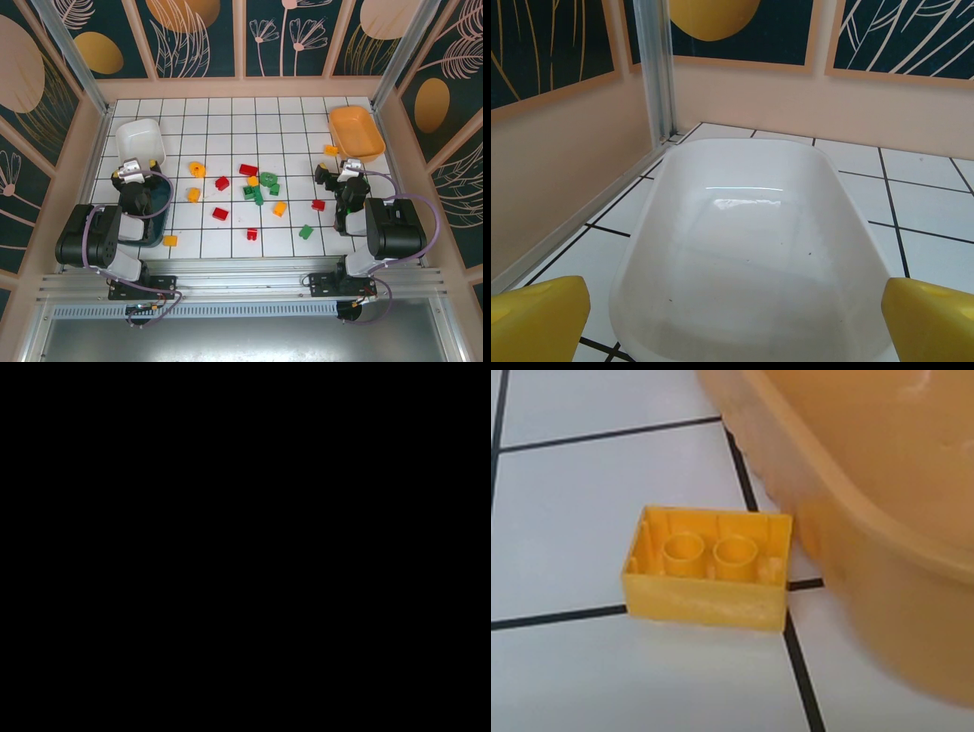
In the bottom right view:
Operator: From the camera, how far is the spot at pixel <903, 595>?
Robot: It's roughly 19 cm from the lens.
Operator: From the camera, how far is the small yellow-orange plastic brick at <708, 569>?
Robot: It's roughly 24 cm from the lens.
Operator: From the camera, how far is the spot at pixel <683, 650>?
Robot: It's roughly 23 cm from the lens.
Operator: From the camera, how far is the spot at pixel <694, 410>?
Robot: It's roughly 32 cm from the lens.
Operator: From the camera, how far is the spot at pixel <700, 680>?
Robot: It's roughly 22 cm from the lens.
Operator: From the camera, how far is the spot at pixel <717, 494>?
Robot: It's roughly 28 cm from the lens.
